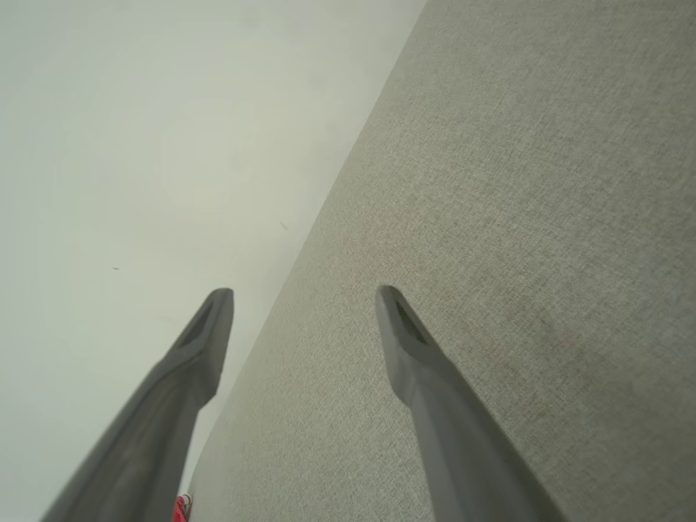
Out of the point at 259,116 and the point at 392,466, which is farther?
the point at 259,116

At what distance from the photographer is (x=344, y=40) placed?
1.773 ft

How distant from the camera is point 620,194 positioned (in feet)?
0.476

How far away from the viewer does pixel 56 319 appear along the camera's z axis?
0.634 metres

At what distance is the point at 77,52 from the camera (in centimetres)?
46.9

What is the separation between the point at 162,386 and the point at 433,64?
1.081 ft

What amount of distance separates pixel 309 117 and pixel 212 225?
24.7 cm

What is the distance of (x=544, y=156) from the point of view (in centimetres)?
18.0

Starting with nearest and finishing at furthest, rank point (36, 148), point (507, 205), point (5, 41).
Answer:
point (507, 205) → point (5, 41) → point (36, 148)

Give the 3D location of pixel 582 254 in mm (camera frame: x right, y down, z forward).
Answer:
(95, -2, 150)

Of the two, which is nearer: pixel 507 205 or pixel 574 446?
pixel 574 446

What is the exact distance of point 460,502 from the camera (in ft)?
0.191

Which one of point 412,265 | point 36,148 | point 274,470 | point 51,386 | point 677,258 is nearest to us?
point 677,258

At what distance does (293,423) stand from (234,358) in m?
0.489

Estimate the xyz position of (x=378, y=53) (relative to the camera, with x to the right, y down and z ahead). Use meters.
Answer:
(0.044, -0.310, 0.557)

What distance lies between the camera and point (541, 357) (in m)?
0.149

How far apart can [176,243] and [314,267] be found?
35.9 centimetres

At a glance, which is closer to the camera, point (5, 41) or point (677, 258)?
point (677, 258)

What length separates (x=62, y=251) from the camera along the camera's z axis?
58.2 cm

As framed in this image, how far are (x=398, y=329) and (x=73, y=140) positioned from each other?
0.635 metres

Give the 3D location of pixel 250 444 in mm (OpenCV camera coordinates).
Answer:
(-108, 205, 373)

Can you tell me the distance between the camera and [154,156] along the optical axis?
1.807ft

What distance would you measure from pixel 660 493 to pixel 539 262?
0.301ft
